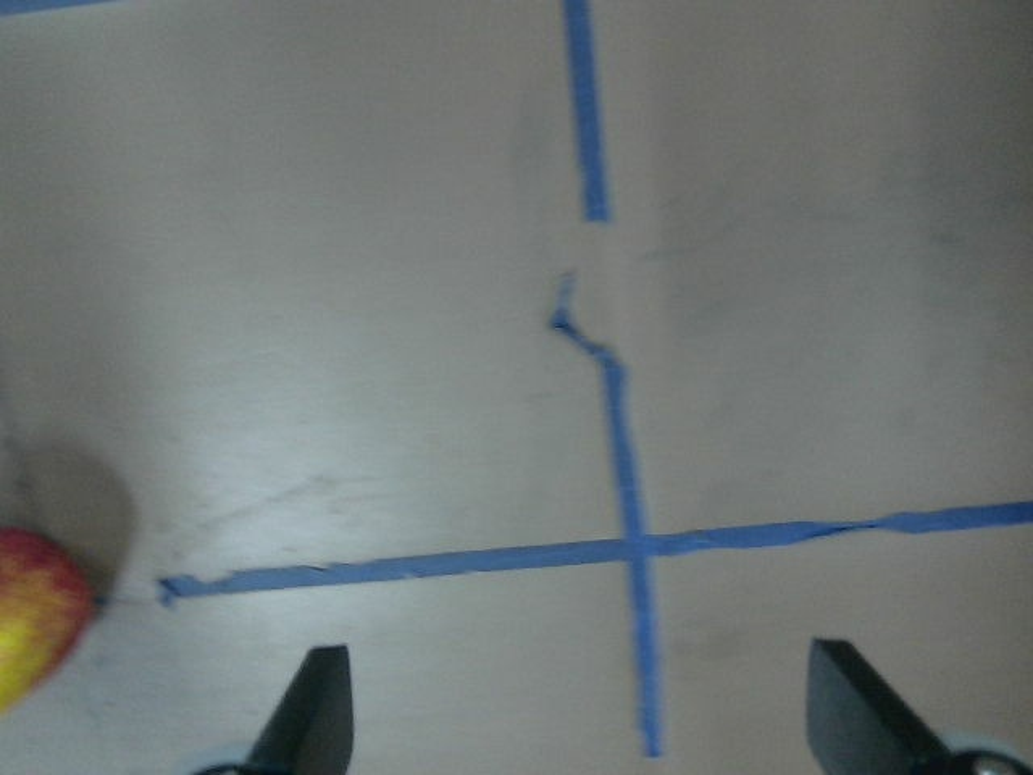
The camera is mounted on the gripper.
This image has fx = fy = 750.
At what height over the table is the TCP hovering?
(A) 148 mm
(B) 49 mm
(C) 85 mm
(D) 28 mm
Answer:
(A)
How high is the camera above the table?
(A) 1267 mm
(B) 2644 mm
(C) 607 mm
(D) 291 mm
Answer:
(D)
